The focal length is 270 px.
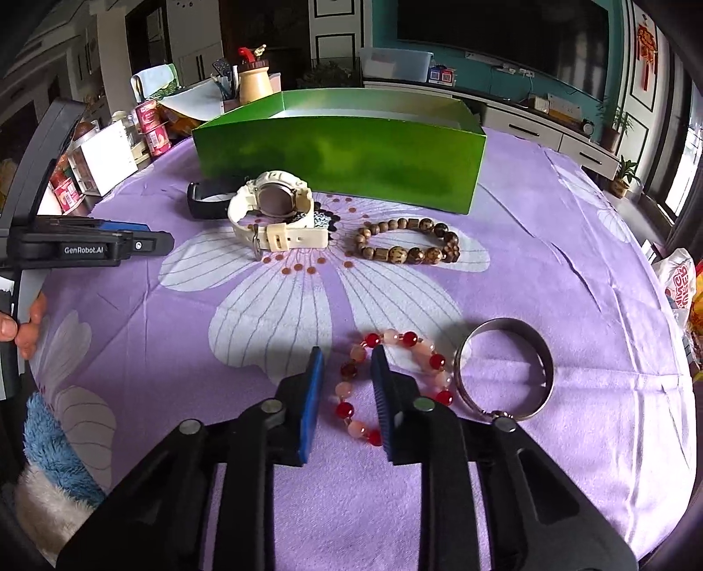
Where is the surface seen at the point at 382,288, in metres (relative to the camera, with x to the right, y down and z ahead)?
(0.021, 0.002, 0.162)

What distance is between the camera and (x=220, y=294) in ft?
0.531

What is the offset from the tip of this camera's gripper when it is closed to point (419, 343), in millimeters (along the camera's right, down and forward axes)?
(36, -7, 4)

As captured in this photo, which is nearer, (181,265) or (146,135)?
(181,265)

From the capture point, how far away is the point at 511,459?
48 mm

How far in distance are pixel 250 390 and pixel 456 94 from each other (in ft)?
6.382

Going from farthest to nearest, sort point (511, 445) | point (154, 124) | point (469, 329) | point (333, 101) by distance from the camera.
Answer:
1. point (154, 124)
2. point (333, 101)
3. point (469, 329)
4. point (511, 445)

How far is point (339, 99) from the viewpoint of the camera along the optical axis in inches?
13.07

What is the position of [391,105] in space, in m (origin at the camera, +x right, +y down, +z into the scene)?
(0.062, -0.258, 0.321)

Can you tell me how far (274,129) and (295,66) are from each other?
152.83 inches

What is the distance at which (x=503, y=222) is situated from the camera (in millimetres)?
209

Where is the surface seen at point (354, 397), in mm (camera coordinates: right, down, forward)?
(3, 52, 118)

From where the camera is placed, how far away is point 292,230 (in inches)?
6.82

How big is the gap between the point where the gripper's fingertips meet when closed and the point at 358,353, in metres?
0.006

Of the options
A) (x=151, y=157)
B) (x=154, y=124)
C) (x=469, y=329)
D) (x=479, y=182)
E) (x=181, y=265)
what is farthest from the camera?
(x=151, y=157)

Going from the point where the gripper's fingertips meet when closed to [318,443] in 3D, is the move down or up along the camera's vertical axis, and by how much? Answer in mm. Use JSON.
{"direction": "down", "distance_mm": 33}

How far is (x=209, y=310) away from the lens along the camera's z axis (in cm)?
15.4

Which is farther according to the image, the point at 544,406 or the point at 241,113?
the point at 241,113

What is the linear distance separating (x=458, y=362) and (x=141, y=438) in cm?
17.3

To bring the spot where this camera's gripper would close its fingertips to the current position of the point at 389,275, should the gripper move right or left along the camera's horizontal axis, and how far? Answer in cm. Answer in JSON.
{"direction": "right", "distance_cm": 2.5}

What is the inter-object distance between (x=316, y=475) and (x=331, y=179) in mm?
217

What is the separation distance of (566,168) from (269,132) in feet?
1.645

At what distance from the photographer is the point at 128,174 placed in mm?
365

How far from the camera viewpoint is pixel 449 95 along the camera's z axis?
1.368 m

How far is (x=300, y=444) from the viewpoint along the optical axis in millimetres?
65

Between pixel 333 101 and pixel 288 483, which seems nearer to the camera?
pixel 288 483

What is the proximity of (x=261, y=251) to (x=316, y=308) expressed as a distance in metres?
0.063
